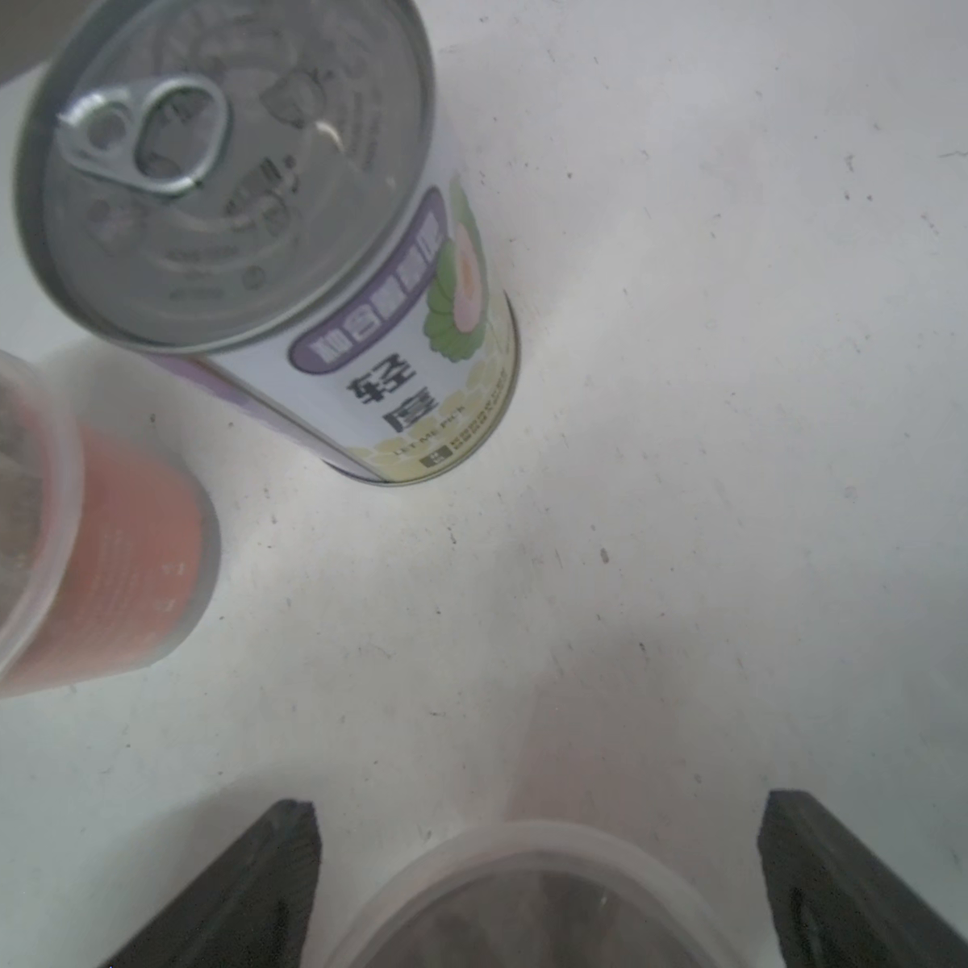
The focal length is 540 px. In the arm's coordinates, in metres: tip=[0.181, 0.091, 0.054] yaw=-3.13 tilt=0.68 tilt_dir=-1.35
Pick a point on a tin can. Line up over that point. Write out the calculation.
Tin can: at (248, 223)
Spot straight below the gripper: (542, 752)
Gap right in the picture: about -0.040 m
Gap up in the picture: about 0.090 m
Picture right, in the arm's axes = (cos(yaw), sin(yaw)) = (cos(-3.13), sin(-3.13)) = (-1.000, -0.012)
Picture up, in the arm's axes = (-sin(yaw), cos(yaw)) = (0.012, -1.000)
Move = gap right * picture right + gap up * picture up = -0.040 * (-1.000, -0.012) + 0.090 * (0.012, -1.000) = (0.041, -0.090) m
Target = tip + move = (0.181, 0.091) + (0.041, -0.090) = (0.222, 0.001) m
Distance to move = sqrt(0.041^2 + (-0.090)^2) = 0.099 m
Already lined up (within 0.02 m)? 0.099 >= 0.02, so no
